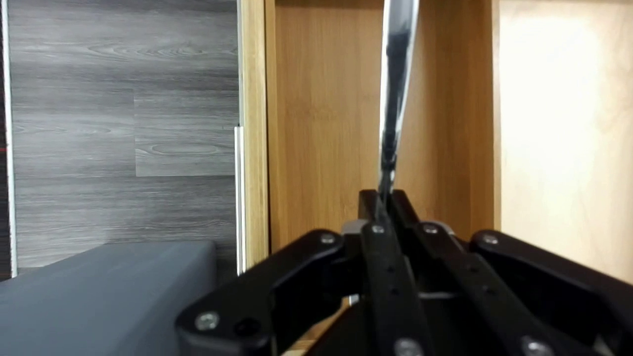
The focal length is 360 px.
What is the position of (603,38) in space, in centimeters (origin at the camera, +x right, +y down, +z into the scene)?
(24.8, -12.3, 31.7)

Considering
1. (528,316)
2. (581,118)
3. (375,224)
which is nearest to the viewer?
(528,316)

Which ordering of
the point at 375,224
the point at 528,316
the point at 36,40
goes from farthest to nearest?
the point at 36,40, the point at 375,224, the point at 528,316

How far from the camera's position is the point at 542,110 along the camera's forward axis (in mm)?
312

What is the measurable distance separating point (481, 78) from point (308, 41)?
5.04 inches

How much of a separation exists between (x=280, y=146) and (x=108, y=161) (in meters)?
0.847

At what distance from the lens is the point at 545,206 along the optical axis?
315 mm

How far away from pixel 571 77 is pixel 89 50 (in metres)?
1.035

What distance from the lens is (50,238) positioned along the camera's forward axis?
0.933m

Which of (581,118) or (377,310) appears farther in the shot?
(581,118)

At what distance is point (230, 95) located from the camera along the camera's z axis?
970 mm

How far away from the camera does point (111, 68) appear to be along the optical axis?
0.932 meters

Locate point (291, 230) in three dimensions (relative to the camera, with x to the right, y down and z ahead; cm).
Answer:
(-2.0, 3.9, 27.5)

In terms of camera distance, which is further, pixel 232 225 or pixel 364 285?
pixel 232 225

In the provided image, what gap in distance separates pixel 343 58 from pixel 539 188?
0.664 feet

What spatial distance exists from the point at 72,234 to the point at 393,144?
1.041m

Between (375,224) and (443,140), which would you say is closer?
(375,224)

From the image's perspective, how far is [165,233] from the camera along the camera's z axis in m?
0.964

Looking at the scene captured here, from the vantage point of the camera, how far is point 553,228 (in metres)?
0.316

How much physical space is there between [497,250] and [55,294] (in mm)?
608

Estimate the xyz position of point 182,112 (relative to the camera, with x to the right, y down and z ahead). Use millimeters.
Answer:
(-359, -175, 956)

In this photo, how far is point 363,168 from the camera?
0.282 meters

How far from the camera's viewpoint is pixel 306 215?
276 mm
